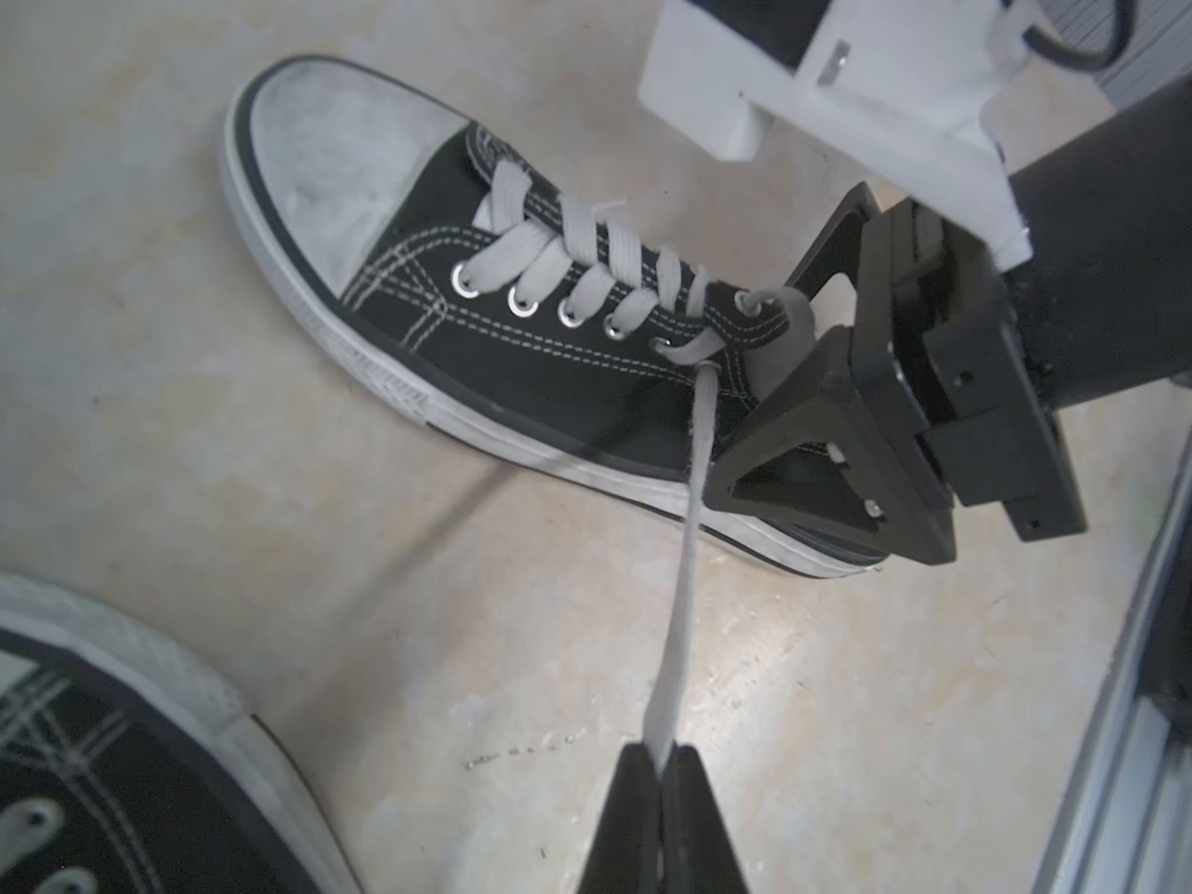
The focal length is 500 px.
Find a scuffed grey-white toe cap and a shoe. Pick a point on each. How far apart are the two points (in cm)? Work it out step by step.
Scuffed grey-white toe cap: pixel (346, 135), depth ~ 14.8 cm
Shoe: pixel (534, 333), depth ~ 15.3 cm
Gap across the image ~ 7.7 cm
Depth gap = 15.3 - 14.8 = 0.5 cm
Distance = sqrt(gap across the image**2 + depth gap**2) = sqrt(7.7**2 + 0.5**2) = 7.7 cm
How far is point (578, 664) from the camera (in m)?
0.17
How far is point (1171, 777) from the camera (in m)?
0.25
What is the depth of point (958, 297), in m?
0.09
